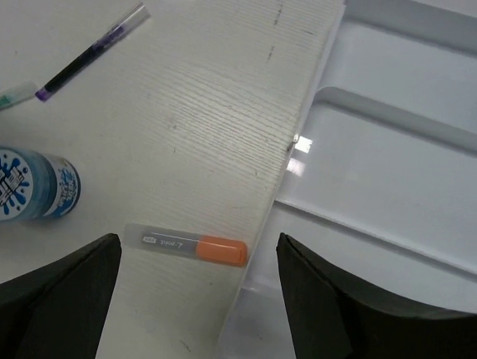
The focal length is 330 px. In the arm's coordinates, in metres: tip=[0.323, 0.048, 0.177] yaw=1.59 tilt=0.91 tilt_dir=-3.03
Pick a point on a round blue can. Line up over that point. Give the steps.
Round blue can: pixel (15, 183)
Where the gripper would land: (225, 225)
Offset right in the picture: about -0.168 m
Offset up in the picture: about 0.034 m
Picture right, in the arm's axes = (cos(yaw), sin(yaw)) = (cos(1.59), sin(1.59)) = (-0.019, 1.000)
Picture up, in the arm's axes = (-sin(yaw), cos(yaw)) = (-1.000, -0.019)
Move = offset right * picture right + offset up * picture up = -0.168 * (-0.019, 1.000) + 0.034 * (-1.000, -0.019) = (-0.031, -0.169) m
New position = tip + move = (0.323, 0.048) + (-0.031, -0.169) = (0.292, -0.121) m
Length of the move = sqrt((-0.031)^2 + (-0.169)^2) = 0.172 m
Lined up before the move (within 0.02 m)? 0.172 >= 0.02, so no
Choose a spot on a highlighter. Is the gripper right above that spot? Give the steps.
Highlighter: pixel (210, 249)
Where the gripper would land: (225, 225)
Offset right in the picture: about -0.013 m
Offset up in the picture: about -0.023 m
Picture right, in the arm's axes = (cos(yaw), sin(yaw)) = (cos(1.59), sin(1.59)) = (-0.019, 1.000)
Picture up, in the arm's axes = (-sin(yaw), cos(yaw)) = (-1.000, -0.019)
Move = offset right * picture right + offset up * picture up = -0.013 * (-0.019, 1.000) + (-0.023) * (-1.000, -0.019) = (0.023, -0.013) m
New position = tip + move = (0.323, 0.048) + (0.023, -0.013) = (0.346, 0.035) m
Length of the move = sqrt(0.023^2 + (-0.013)^2) = 0.026 m
Lined up (within 0.02 m)? 0.026 >= 0.02, so no
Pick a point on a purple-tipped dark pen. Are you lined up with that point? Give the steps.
Purple-tipped dark pen: pixel (135, 17)
Where the gripper would land: (225, 225)
Offset right in the picture: about -0.091 m
Offset up in the picture: about 0.204 m
Picture right, in the arm's axes = (cos(yaw), sin(yaw)) = (cos(1.59), sin(1.59)) = (-0.019, 1.000)
Picture up, in the arm's axes = (-sin(yaw), cos(yaw)) = (-1.000, -0.019)
Move = offset right * picture right + offset up * picture up = -0.091 * (-0.019, 1.000) + 0.204 * (-1.000, -0.019) = (-0.202, -0.095) m
New position = tip + move = (0.323, 0.048) + (-0.202, -0.095) = (0.121, -0.047) m
Length of the move = sqrt((-0.202)^2 + (-0.095)^2) = 0.223 m
Lined up (within 0.02 m)? 0.223 >= 0.02, so no
